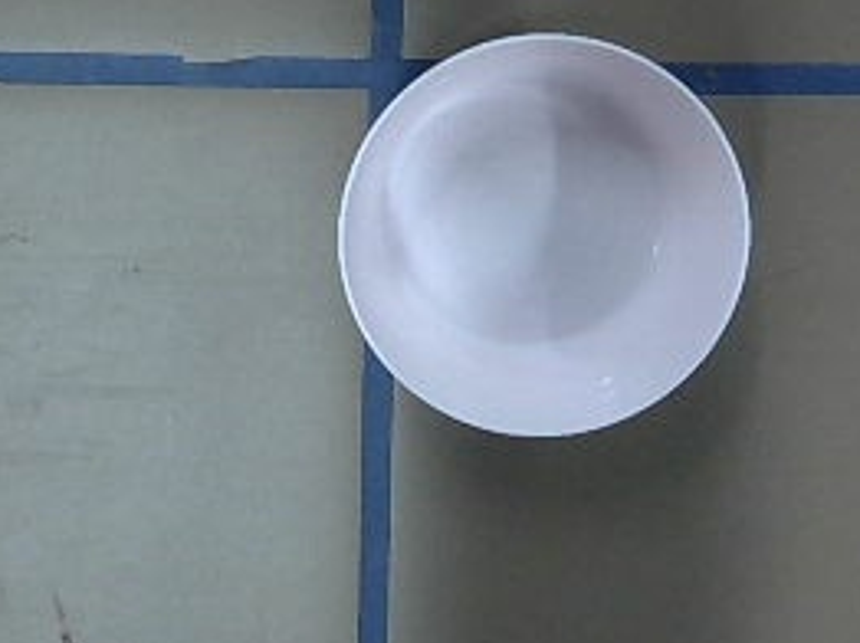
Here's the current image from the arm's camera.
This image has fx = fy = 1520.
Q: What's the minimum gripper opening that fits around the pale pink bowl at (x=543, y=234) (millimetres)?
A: Around 121 millimetres, I'd say.
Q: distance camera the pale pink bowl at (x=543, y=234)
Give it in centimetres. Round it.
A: 48 centimetres or so.
